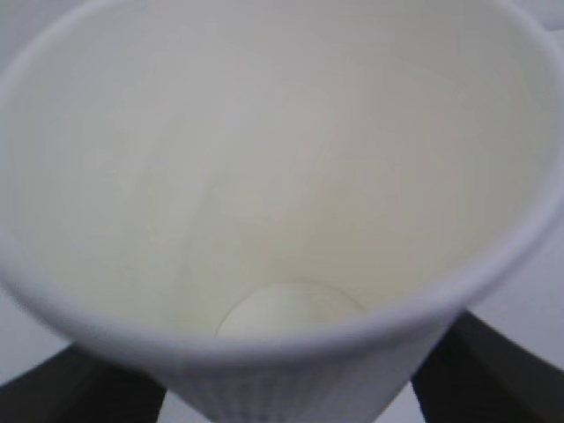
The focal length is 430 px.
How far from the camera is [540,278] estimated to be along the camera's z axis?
25.6cm

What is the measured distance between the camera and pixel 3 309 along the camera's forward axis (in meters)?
0.233

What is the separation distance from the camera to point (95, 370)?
74 mm

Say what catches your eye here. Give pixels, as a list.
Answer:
- cup (282, 176)

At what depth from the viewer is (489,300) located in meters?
0.243

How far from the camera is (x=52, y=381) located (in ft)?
0.232

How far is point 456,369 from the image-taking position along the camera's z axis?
8.5cm

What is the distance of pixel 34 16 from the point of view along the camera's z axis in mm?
364

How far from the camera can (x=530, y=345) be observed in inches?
8.76

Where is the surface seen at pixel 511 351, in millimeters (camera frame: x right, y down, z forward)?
(41, 27, 78)

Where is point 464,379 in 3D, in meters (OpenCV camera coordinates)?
(0.034, 0.034, 0.082)
